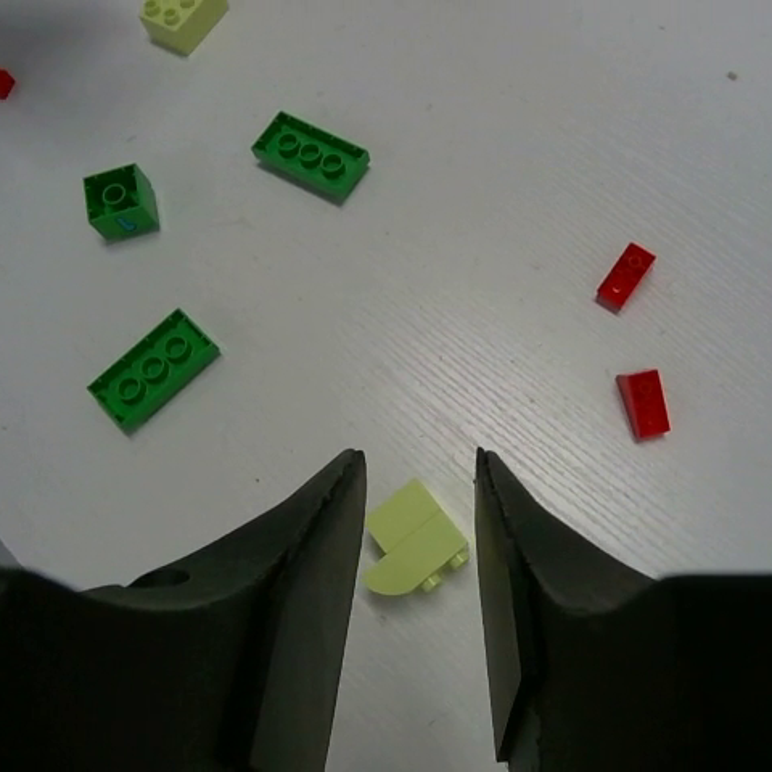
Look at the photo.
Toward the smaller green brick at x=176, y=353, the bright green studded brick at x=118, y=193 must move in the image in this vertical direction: down.
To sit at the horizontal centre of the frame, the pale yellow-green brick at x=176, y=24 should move right.
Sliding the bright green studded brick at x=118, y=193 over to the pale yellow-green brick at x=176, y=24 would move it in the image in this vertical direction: up.
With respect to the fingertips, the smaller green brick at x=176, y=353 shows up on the left side of the frame.
